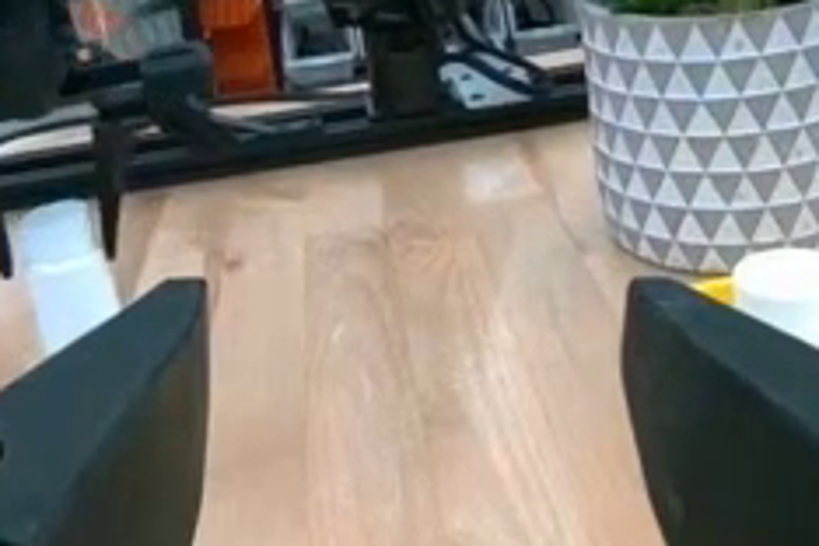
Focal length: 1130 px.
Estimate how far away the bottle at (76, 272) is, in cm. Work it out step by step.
Physical size ≈ 4.3 cm
Opposite edges: (25, 286), (110, 264)
Size in the image = √((110 - 25)² + (286 - 264)²) = 88 px
Depth = focal length × physical size / size in the image = 1130 × 4.3 / 88 = 55.2 cm
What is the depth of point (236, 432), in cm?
47.0
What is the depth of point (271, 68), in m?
2.650
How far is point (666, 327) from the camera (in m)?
0.094
